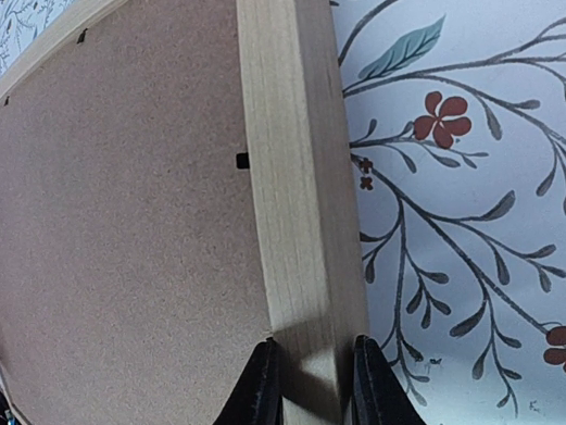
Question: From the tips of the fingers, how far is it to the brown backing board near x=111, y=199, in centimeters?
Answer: Approximately 11.7cm.

